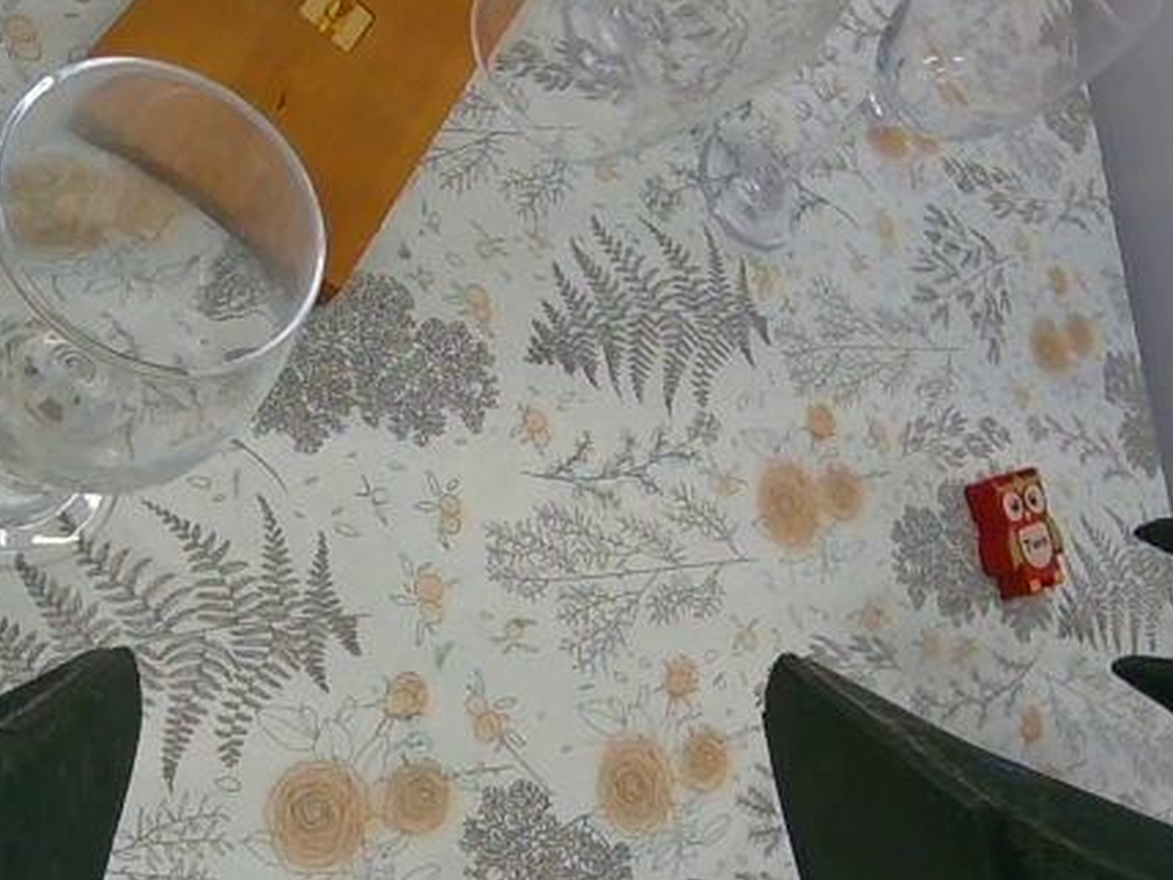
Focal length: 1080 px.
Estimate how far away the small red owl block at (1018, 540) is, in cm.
61.0
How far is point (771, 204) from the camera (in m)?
0.574
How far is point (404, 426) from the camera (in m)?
0.440
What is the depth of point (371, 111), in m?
0.435
